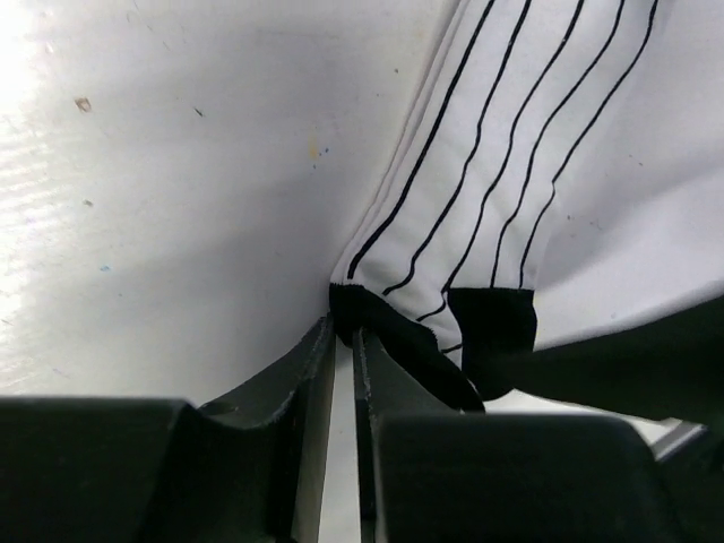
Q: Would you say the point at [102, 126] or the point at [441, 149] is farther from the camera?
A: point at [441, 149]
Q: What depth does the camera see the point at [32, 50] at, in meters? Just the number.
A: 0.094
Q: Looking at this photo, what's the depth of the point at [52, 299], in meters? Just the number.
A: 0.112
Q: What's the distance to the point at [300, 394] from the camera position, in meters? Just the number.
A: 0.087
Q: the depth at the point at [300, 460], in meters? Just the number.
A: 0.088
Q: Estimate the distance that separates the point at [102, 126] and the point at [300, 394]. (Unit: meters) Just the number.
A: 0.079
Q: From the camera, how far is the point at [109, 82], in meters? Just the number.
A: 0.102
